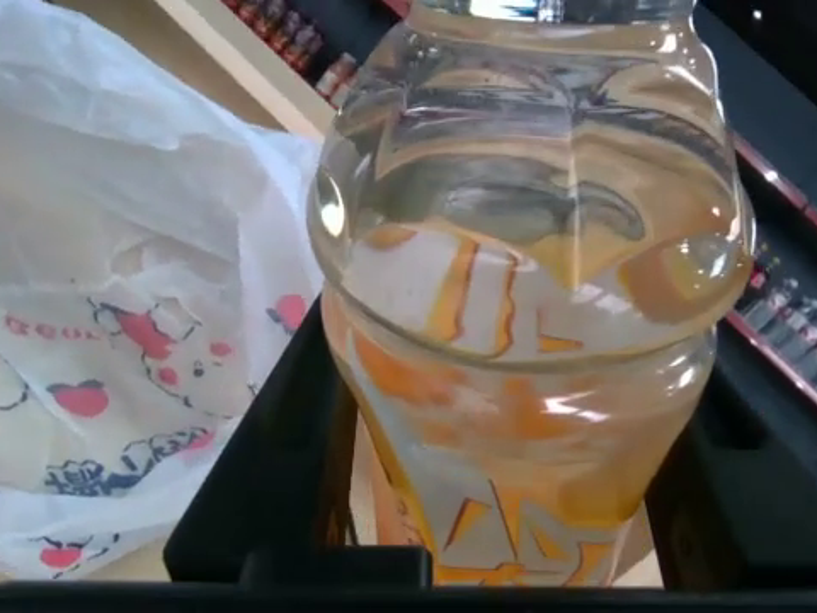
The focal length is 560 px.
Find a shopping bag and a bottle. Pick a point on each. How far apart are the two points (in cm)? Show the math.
Shopping bag: at (113, 273), depth ~ 43.0 cm
Bottle: at (759, 315), depth ~ 181.3 cm
Gap across the image ~ 127.7 cm
Depth gap = 181.3 - 43.0 = 138.3 cm
Distance = sqrt(gap across the image**2 + depth gap**2) = sqrt(127.7**2 + 138.3**2) = 188.2 cm
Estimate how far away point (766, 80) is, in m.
1.818
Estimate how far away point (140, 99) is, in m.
0.371
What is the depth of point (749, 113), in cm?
181.3
